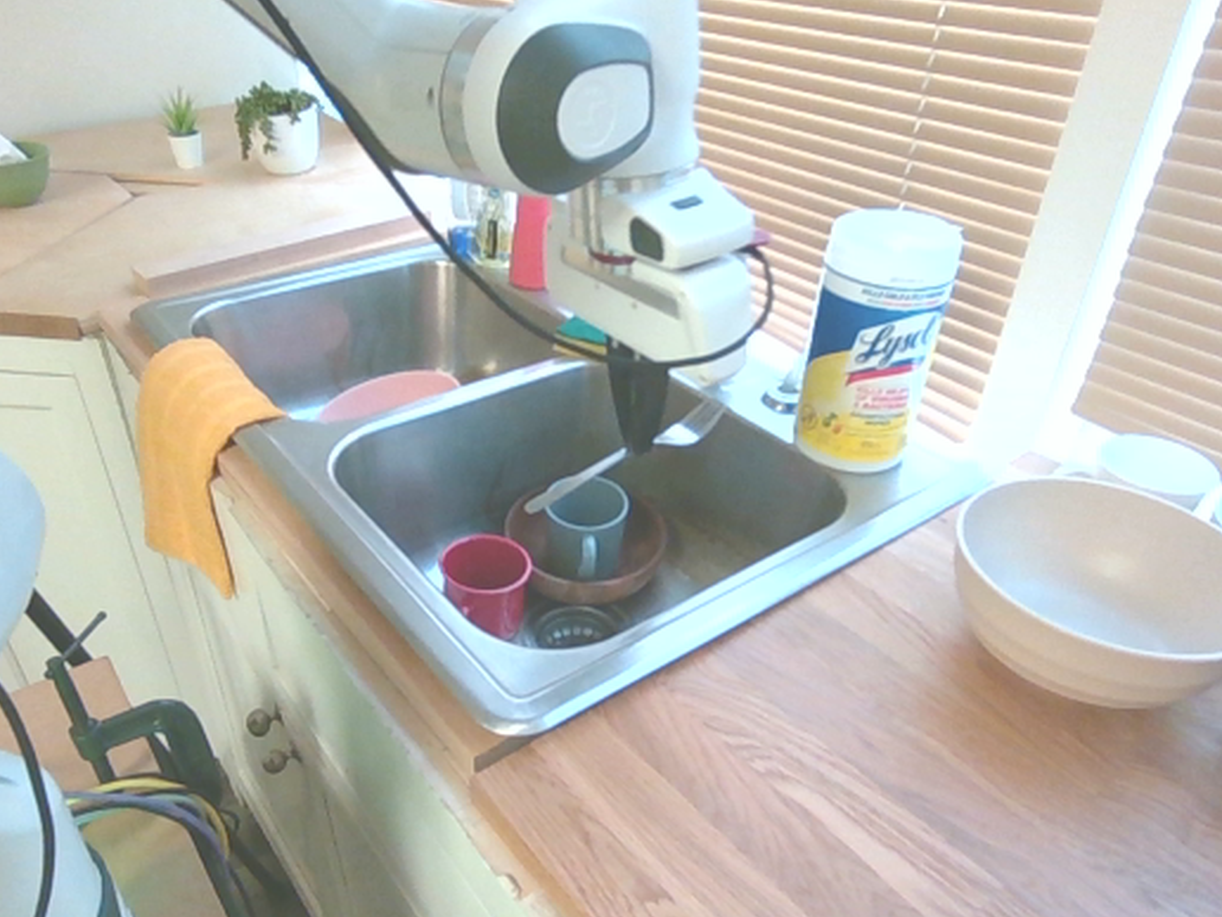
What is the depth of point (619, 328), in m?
0.68
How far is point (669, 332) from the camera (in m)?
0.62
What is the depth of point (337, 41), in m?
0.49
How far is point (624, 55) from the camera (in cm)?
49.6
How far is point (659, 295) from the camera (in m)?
0.62
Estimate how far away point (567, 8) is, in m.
0.51
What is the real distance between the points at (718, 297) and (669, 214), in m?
0.06
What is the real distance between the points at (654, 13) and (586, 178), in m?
0.11
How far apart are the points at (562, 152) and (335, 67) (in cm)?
13.2
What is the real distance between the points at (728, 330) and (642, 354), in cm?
9.0
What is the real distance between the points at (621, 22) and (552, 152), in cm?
8.9
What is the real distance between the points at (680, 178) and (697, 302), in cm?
8.2
